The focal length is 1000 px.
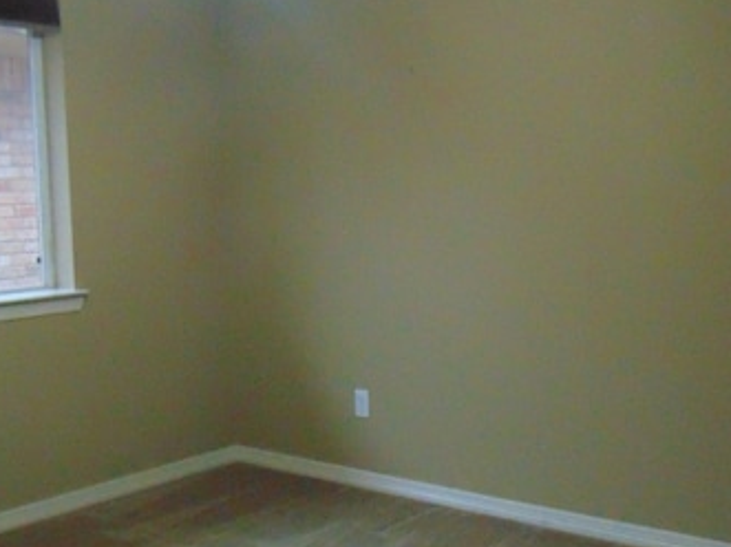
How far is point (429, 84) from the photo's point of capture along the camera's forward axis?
3.89 m

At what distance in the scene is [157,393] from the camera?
4.31 meters

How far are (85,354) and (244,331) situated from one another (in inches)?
31.0

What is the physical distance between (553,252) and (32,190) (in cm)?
204

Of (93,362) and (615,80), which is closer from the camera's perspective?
(615,80)

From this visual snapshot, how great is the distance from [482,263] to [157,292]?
143 cm

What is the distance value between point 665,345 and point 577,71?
997 mm

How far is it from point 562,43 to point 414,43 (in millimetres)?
624

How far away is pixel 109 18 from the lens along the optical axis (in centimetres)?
405

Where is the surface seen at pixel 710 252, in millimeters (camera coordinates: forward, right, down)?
(3301, 1131, -68)

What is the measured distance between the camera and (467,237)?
12.6 ft

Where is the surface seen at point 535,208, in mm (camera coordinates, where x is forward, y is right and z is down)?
(3663, 619, -236)

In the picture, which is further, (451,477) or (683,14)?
(451,477)

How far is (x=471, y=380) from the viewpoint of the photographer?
389 cm

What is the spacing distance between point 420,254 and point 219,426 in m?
1.33

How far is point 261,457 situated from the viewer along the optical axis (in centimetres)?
456

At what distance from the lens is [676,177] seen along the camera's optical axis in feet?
11.0

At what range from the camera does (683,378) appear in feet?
11.1

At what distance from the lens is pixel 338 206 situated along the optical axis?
13.8 feet

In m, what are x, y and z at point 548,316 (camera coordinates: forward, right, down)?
(3.67, 0.67, 0.16)

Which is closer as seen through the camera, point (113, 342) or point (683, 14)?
point (683, 14)
